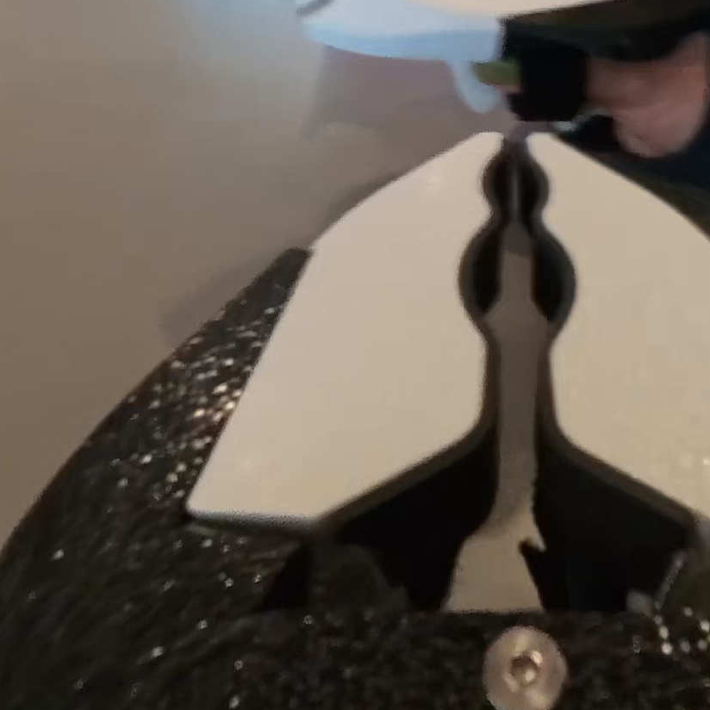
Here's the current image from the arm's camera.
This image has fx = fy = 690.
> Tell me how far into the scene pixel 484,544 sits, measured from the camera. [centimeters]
~18.4 cm
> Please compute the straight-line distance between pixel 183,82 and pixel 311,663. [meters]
~0.307 m
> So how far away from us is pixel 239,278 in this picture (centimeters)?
~24.2 cm
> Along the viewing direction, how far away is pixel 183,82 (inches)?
~12.5 in
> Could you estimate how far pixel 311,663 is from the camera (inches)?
~2.3 in
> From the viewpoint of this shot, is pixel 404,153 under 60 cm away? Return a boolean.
true
